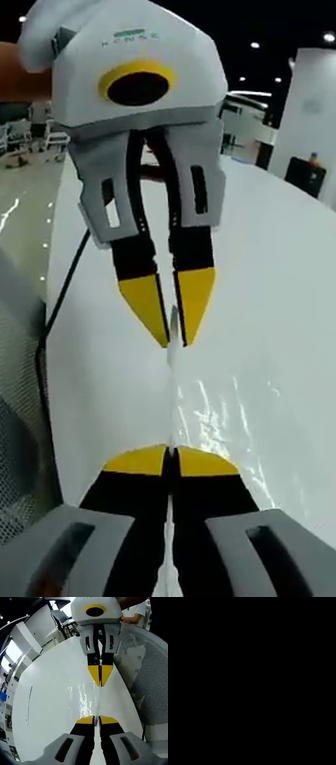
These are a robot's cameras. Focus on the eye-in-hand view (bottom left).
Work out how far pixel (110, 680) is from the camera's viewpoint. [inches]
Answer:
10.2 in.
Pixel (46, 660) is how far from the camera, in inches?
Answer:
23.2 in.
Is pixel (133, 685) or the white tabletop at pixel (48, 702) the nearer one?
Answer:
That would be pixel (133, 685).
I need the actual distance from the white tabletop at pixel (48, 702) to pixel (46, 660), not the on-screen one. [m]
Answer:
Roughly 0.417 m.
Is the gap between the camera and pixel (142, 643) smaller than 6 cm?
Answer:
No.
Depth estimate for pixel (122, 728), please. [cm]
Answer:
It's 16.2 cm away.
